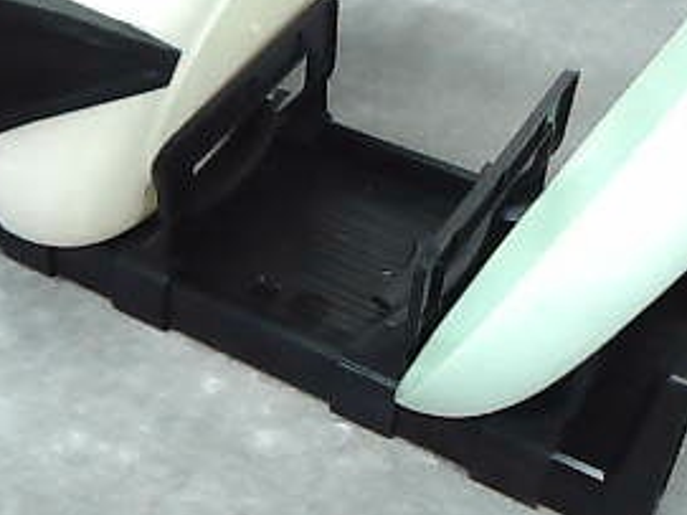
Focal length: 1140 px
Of the point at <1, 282> and the point at <462, 475>, nearest the camera position is the point at <462, 475>.
Measured from the camera, the point at <685, 381> is 0.294 metres away.
The straight-line distance between the point at <211, 409> and the point at <351, 72> is 0.196 metres.
Of the point at <351, 72> and the point at <211, 409>, the one nearer the lens is the point at <211, 409>.
In camera coordinates, the point at <566, 455> has a depth of 0.342 metres.
The point at <1, 282> and the point at <566, 455> are 0.216 metres apart.
distance from the point at <462, 475> to the point at <239, 498> is roughly 0.071 metres
